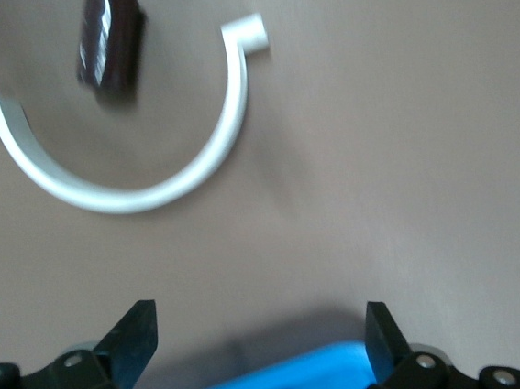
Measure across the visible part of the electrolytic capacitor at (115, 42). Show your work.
Actual size ≈ 3.6 cm
Opposite edges: (81, 38), (140, 45)
Size in pixels = √((140 − 81)² + (45 − 38)²) = 59 px
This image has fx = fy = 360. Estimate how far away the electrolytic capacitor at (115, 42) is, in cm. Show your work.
Distance from the camera = focal length × actual size / size in pixels = 360 × 3.6 / 59 = 22.0 cm
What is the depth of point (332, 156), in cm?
24.0
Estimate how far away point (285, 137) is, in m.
0.239
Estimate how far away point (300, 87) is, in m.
0.236
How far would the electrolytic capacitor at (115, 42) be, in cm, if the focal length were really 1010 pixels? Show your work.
Distance from the camera = focal length × actual size / size in pixels = 1010 × 3.6 / 59 = 61.6 cm
